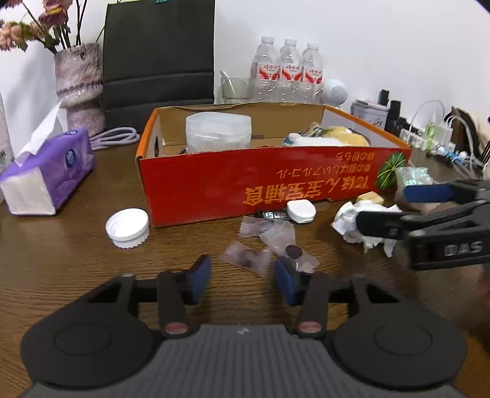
<question>Set the gripper width for the small white case seen at (302, 211): how wide is it?
a) 3.0 cm
b) 6.4 cm</question>
<answer>a)</answer>
<question>Okay, the white bottle cap seen at (127, 227) versus the small white case seen at (302, 211): which one's closer to the camera?
a) the white bottle cap
b) the small white case</question>
<answer>a)</answer>
<question>Which is farther away in this picture, the crumpled white tissue seen at (349, 220) or the red cardboard box seen at (245, 184)?
a) the red cardboard box
b) the crumpled white tissue</question>
<answer>a)</answer>
